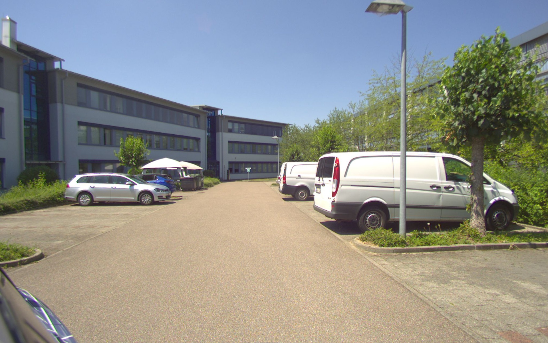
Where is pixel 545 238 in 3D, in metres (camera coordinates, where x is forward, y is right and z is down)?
(5.49, 5.31, 1.26)

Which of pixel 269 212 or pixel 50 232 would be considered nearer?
pixel 50 232

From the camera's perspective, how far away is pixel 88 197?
41.8 feet

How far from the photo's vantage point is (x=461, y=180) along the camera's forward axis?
21.5ft

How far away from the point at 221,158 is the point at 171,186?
89.2 ft

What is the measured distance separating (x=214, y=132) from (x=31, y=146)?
24944 millimetres

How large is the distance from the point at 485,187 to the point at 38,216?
13.3m

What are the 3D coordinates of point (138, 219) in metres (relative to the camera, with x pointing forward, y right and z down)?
(9.41, -4.33, 1.58)

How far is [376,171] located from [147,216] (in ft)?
26.0

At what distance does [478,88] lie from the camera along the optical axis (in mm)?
5247

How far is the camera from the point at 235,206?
40.5ft

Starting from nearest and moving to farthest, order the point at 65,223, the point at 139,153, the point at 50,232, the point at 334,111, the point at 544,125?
the point at 544,125 → the point at 50,232 → the point at 65,223 → the point at 139,153 → the point at 334,111

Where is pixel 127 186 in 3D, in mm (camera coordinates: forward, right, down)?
(12956, -6492, 721)

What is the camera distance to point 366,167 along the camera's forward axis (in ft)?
21.2

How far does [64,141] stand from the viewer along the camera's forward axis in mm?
23269

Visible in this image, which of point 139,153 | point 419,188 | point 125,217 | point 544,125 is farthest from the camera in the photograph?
point 139,153

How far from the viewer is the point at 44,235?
700 centimetres

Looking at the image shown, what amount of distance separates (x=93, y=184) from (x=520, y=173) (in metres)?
15.6

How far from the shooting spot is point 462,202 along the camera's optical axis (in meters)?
6.61

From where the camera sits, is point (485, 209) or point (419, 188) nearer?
point (485, 209)

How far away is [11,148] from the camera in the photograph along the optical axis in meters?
19.3

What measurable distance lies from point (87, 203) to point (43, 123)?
15449 mm

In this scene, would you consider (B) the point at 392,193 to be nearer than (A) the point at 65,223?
Yes
